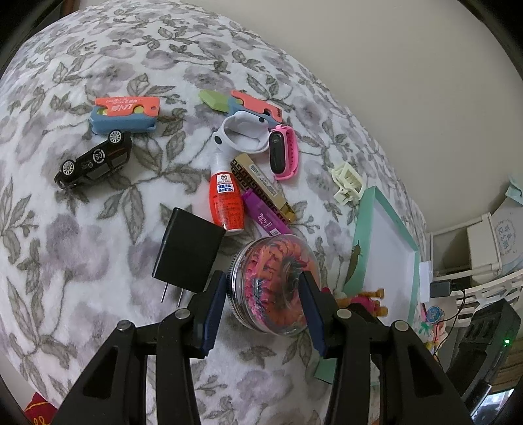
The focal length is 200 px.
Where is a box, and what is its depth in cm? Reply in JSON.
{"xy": [249, 176], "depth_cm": 18.1}
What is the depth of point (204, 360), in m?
0.135
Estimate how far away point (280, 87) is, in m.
0.272
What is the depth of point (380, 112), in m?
0.384
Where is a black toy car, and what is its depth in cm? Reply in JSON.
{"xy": [108, 157], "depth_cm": 11.3}
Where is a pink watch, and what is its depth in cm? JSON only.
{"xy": [282, 138], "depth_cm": 19.1}
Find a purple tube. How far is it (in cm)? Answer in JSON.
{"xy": [257, 208], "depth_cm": 18.1}
